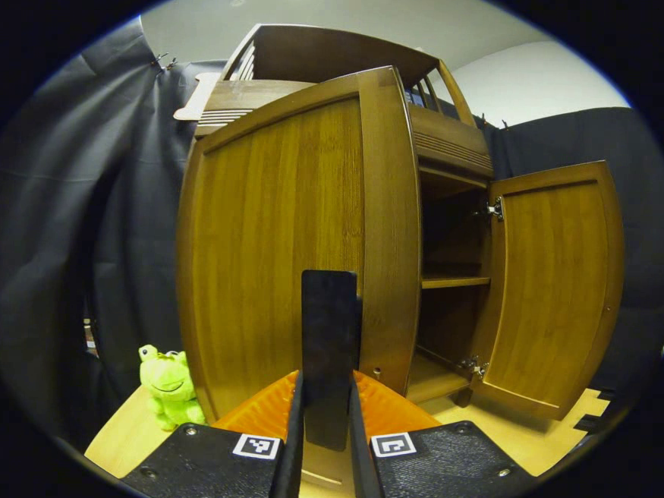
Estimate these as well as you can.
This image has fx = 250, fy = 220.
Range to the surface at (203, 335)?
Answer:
The surface at (203, 335) sits about 21.7 centimetres away.
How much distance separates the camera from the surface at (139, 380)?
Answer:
37.5 centimetres, roughly.
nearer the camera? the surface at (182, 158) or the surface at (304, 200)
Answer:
The surface at (304, 200) is nearer the lens.
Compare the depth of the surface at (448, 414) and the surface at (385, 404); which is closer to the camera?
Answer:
The surface at (385, 404), it seems.
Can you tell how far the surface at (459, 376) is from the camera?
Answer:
41.3 centimetres from the camera.
